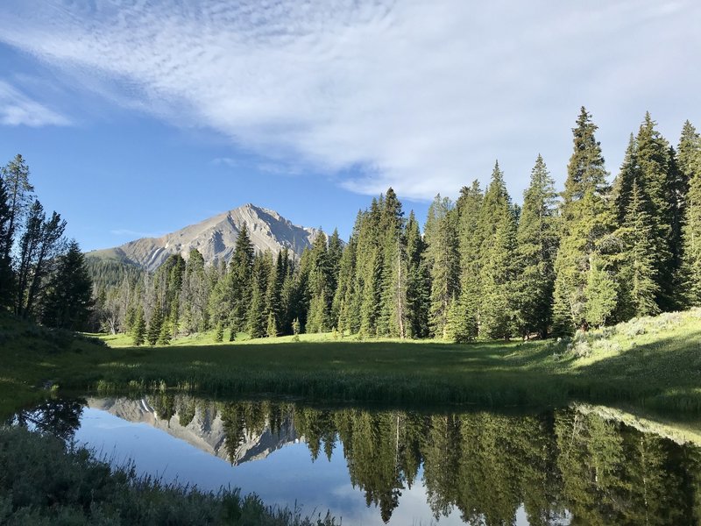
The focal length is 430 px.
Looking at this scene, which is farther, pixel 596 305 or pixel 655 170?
pixel 655 170

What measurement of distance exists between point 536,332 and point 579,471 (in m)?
45.5

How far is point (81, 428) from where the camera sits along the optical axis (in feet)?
57.8

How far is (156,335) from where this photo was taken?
70875mm

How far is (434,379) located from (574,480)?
42.3ft

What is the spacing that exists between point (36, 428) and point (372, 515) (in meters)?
12.4

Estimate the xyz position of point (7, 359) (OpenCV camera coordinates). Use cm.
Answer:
(-2117, 597, 2664)

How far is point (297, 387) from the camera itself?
26.0 m

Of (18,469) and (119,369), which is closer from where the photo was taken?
(18,469)

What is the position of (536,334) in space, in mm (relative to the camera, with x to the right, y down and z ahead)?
(24152, 9263, 56000)

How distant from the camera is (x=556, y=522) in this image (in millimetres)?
10258

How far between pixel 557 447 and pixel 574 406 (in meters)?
7.88

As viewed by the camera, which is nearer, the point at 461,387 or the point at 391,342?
the point at 461,387

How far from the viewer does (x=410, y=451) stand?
1566 cm

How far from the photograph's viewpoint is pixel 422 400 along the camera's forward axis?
23531mm

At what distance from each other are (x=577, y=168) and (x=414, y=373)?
3423 centimetres

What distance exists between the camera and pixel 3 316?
3628cm

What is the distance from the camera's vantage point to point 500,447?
1584 cm

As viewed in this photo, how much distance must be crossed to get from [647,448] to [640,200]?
4084 cm

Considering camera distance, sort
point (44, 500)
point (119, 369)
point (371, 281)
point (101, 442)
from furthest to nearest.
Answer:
point (371, 281)
point (119, 369)
point (101, 442)
point (44, 500)

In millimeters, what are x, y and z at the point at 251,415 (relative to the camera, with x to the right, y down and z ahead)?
(-4737, 7283, 20562)

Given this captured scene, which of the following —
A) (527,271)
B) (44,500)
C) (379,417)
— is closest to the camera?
(44,500)

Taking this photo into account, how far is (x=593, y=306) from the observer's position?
40719 millimetres
